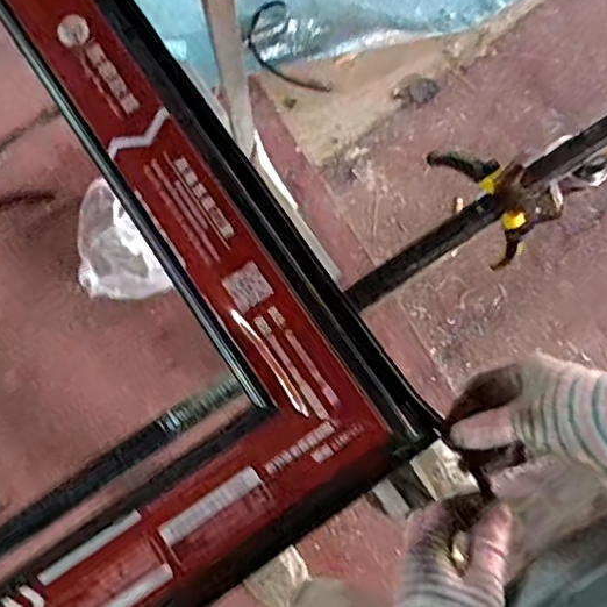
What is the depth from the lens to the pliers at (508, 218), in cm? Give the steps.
Edge pixels: (435, 150), (500, 268)
Actual span parallel to the image plane ≈ 11.5 cm
Span in the image = √((500 − 435)² + (268 − 150)²) = 135 px
Focal length ≈ 670 px
Distance = focal length × actual span / span in the image = 670 × 11.5 / 135 = 57.1 cm
